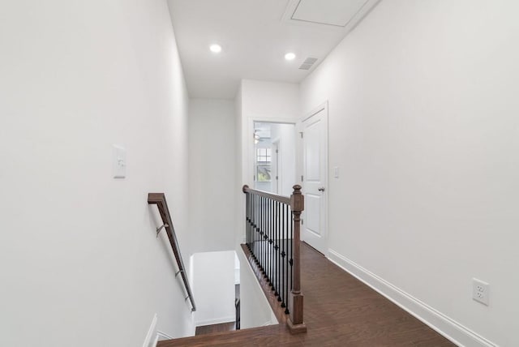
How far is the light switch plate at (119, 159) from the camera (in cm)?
96.0
